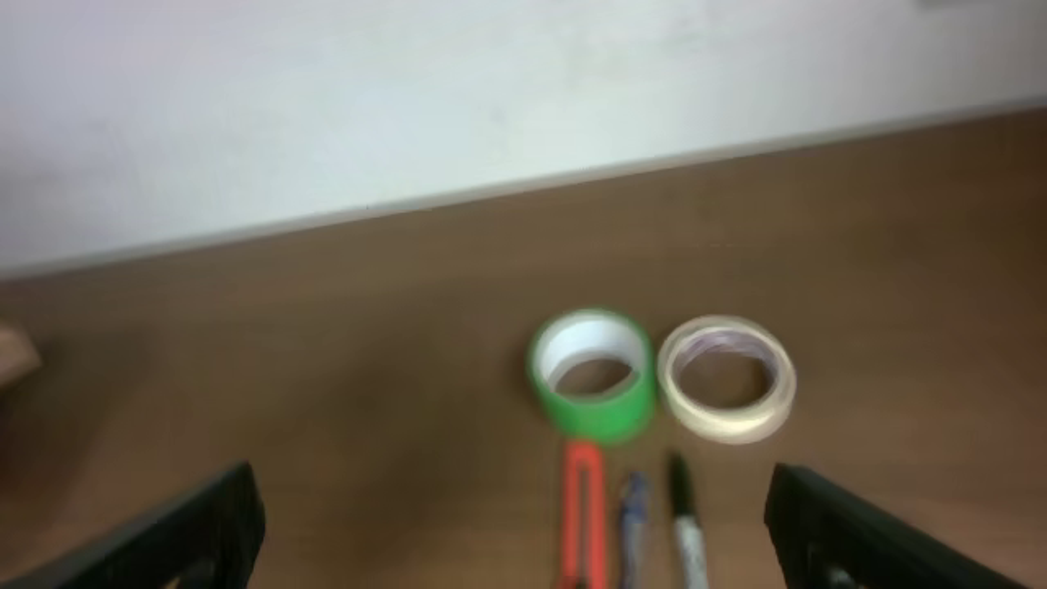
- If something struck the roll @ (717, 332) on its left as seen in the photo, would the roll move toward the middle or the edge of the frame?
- The edge
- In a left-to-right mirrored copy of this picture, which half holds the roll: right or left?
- Left
